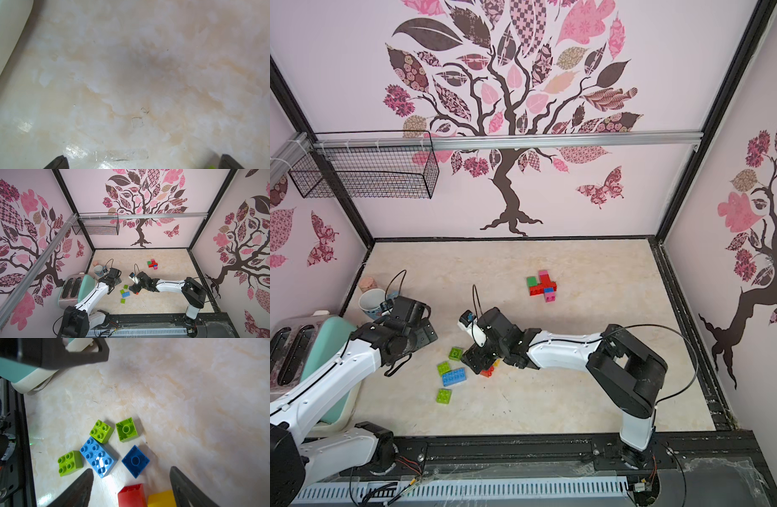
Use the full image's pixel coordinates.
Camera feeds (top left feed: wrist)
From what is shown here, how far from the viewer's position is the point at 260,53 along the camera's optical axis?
197 millimetres

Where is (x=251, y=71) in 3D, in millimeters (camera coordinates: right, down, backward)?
(150, -16, -196)

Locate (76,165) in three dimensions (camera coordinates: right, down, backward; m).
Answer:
(-0.066, 0.085, -0.186)

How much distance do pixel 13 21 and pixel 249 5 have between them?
0.905ft

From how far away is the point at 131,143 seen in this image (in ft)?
0.62

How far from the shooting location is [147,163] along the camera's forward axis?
0.618 feet

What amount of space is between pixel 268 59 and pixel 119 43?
0.634 ft

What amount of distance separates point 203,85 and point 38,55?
0.20 meters

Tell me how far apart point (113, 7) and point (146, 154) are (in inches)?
6.70

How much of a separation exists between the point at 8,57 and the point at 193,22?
0.699 ft

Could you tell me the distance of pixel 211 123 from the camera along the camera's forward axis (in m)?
0.19

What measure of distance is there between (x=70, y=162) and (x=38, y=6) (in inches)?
6.87

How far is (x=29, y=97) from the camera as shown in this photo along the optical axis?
0.609ft

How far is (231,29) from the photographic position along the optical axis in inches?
7.73

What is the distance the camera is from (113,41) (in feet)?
0.62

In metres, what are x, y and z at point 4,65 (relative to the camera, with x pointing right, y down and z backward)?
(-0.135, -0.019, -0.167)

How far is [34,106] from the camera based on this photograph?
0.19m

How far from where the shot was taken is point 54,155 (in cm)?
18.5
